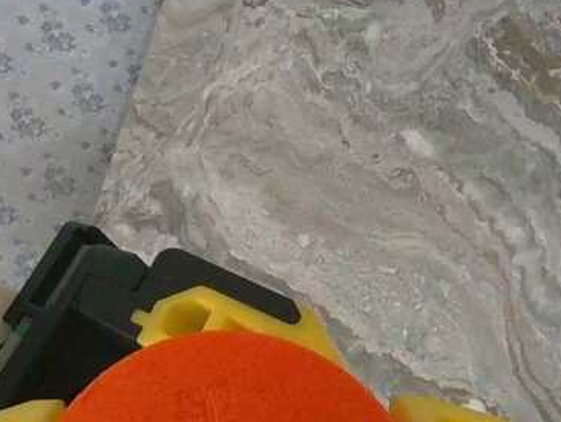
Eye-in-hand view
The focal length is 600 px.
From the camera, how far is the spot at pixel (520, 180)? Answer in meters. 0.365 meters
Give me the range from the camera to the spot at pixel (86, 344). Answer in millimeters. 153 millimeters
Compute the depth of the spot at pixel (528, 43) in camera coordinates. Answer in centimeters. 38.6 centimeters
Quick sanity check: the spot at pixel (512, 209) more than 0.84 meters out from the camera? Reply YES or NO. NO
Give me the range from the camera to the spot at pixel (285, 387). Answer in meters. 0.076 meters
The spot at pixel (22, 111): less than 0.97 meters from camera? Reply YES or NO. YES
